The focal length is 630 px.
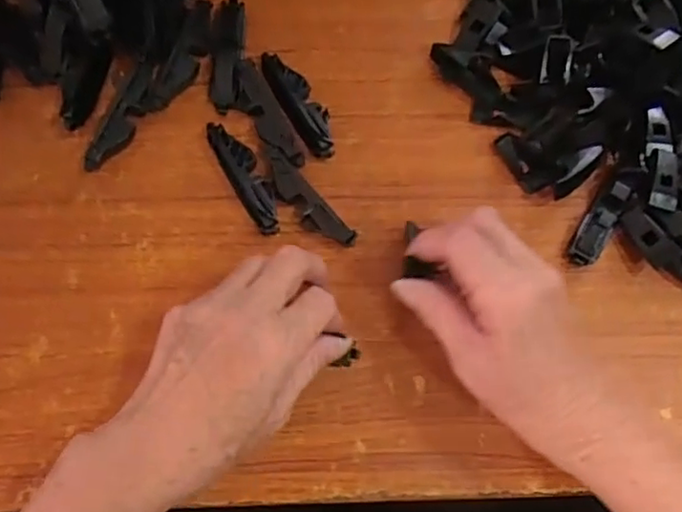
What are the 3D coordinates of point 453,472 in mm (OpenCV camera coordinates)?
(63, 122, 355)

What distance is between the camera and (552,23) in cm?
40.7

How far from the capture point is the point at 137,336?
370mm

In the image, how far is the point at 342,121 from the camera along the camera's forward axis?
16.18 inches

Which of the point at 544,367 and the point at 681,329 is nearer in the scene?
the point at 544,367

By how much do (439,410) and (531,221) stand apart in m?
0.132

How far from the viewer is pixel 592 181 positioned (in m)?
0.400

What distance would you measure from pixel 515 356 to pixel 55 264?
27.2cm

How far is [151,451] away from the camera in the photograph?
11.03 inches

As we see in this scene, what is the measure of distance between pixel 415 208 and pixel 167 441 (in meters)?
0.205

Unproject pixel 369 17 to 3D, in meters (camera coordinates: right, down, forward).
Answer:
(0.020, -0.165, 0.435)

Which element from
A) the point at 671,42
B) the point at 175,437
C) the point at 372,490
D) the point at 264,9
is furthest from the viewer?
the point at 264,9

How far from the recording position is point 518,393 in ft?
0.963

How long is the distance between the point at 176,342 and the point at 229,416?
0.048 meters

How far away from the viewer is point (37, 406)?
1.162 feet

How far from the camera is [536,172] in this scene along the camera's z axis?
1.315 ft

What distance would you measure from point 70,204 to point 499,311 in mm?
267

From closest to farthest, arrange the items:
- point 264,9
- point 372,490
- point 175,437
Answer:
point 175,437 < point 372,490 < point 264,9

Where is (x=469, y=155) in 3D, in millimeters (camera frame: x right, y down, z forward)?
(83, -65, 407)

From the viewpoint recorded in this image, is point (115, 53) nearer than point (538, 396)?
No

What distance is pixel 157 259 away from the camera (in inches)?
15.07

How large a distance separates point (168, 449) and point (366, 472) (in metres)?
0.120
